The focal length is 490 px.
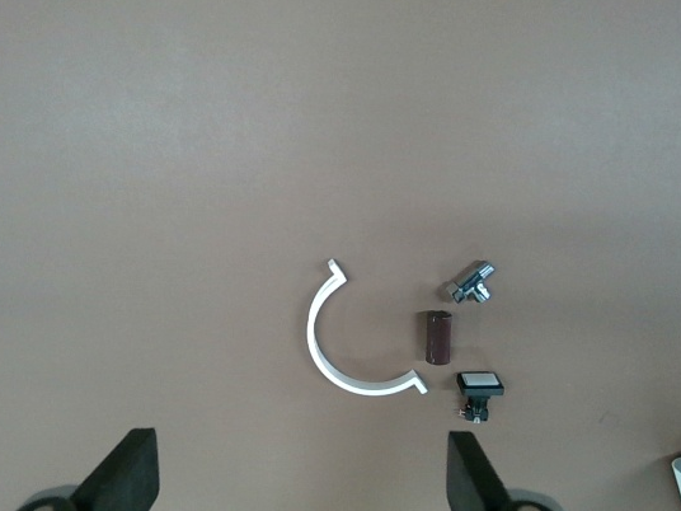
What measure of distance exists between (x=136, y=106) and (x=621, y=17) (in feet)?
1.793

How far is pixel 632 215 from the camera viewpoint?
1.933 ft

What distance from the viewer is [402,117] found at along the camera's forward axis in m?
0.564

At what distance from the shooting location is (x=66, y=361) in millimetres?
610

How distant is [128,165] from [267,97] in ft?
0.588

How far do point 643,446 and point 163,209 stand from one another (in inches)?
27.08

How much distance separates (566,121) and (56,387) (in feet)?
2.302

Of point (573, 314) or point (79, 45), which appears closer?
point (79, 45)

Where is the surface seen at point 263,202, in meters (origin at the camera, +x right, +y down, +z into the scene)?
(-0.090, -0.062, 0.579)

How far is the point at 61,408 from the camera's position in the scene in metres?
0.622

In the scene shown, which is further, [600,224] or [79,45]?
[600,224]

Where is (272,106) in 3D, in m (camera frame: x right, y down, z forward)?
(-0.077, -0.168, 0.559)

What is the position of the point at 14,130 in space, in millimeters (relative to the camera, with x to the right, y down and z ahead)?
(-373, -143, 558)

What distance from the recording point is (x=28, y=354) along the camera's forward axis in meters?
0.608

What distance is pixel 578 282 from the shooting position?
603 mm

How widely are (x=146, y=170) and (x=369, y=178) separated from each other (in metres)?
0.258

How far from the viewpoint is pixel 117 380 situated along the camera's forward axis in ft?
2.022

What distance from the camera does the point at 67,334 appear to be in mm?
604

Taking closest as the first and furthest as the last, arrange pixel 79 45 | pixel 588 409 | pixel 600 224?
1. pixel 79 45
2. pixel 600 224
3. pixel 588 409

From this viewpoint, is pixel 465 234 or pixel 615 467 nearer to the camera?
pixel 465 234

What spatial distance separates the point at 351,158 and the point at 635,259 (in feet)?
1.203

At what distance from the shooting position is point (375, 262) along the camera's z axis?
59.4 centimetres

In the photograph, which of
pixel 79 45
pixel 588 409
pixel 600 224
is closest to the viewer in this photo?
pixel 79 45
